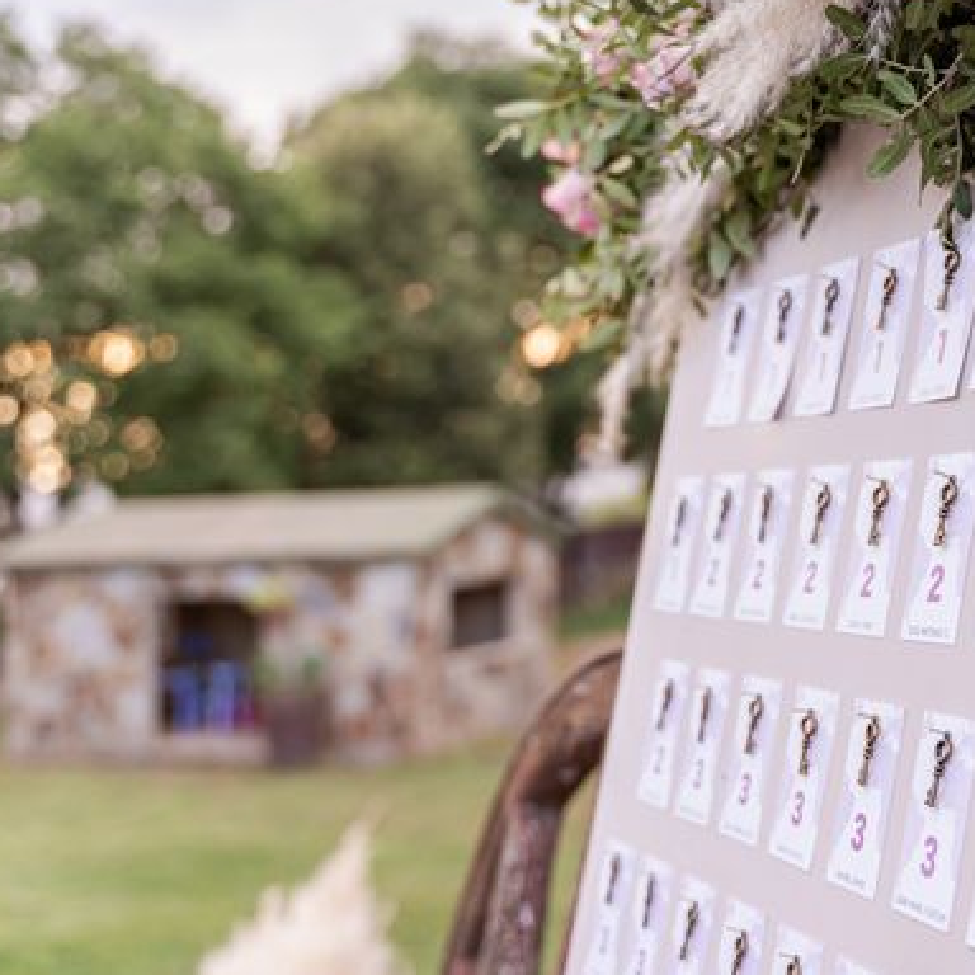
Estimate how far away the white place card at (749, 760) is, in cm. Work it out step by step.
Opposite edges: (764, 678), (736, 839)
True size ≈ 8.6 cm
Apparent size = √((764 - 736)² + (839 - 678)²) = 163 px
Focal length ≈ 1840 px
Depth = focal length × true size / apparent size = 1840 × 8.6 / 163 = 97.1 cm
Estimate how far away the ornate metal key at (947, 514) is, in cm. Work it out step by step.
Opposite edges: (953, 473), (940, 548)
True size ≈ 3.4 cm
Apparent size = √((953 - 940)² + (548 - 473)²) = 76 px
Depth = focal length × true size / apparent size = 1840 × 3.4 / 76 = 82.3 cm
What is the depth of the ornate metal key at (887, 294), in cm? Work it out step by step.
Opposite edges: (892, 266), (883, 330)
True size ≈ 3.2 cm
Apparent size = √((892 - 883)² + (330 - 266)²) = 65 px
Depth = focal length × true size / apparent size = 1840 × 3.2 / 65 = 90.6 cm
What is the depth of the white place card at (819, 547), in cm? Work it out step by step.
Opposite edges: (830, 465), (802, 628)
True size ≈ 8.5 cm
Apparent size = √((830 - 802)² + (628 - 465)²) = 165 px
Depth = focal length × true size / apparent size = 1840 × 8.5 / 165 = 94.8 cm
